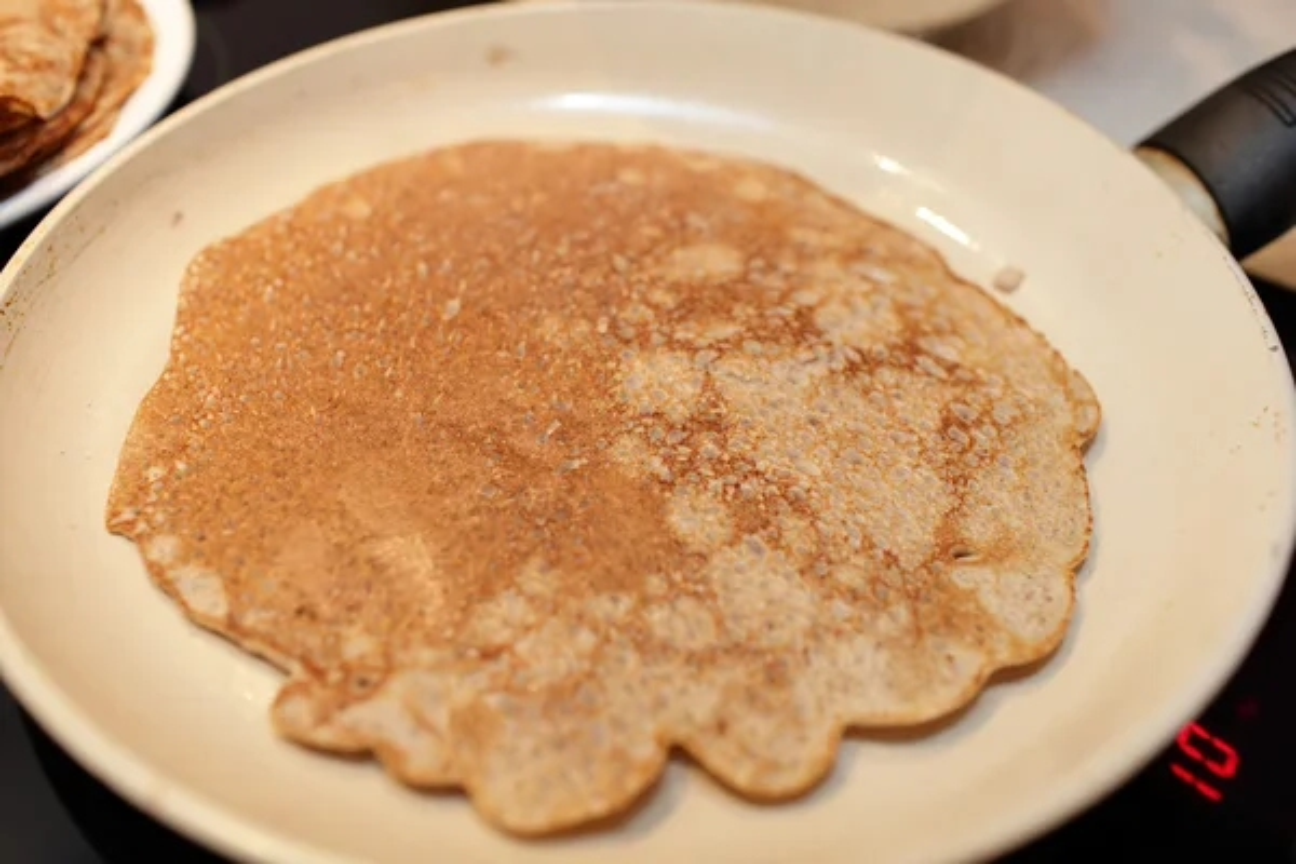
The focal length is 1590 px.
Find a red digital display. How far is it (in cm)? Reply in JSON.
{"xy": [1204, 761], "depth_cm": 33.4}
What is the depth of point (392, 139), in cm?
44.2
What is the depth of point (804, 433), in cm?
35.5
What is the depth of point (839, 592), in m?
0.328
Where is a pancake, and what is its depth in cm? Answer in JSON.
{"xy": [601, 469], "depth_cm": 34.7}
